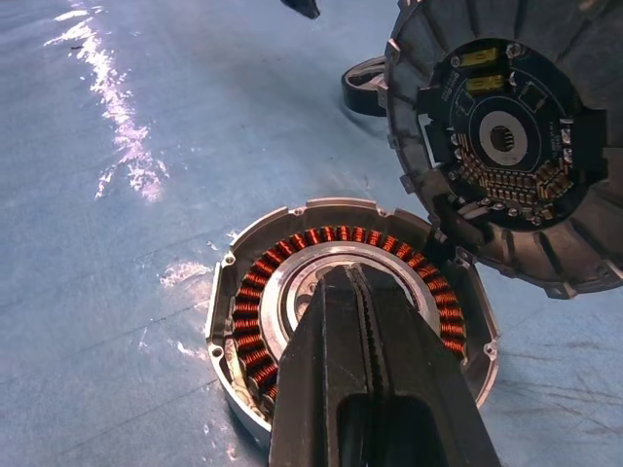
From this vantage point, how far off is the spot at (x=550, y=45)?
About 0.078 metres from the camera.

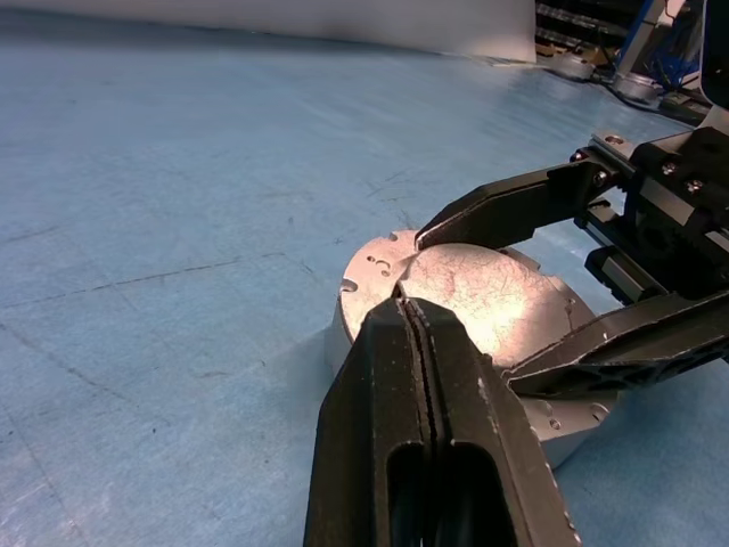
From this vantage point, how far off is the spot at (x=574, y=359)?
About 0.116 metres from the camera.

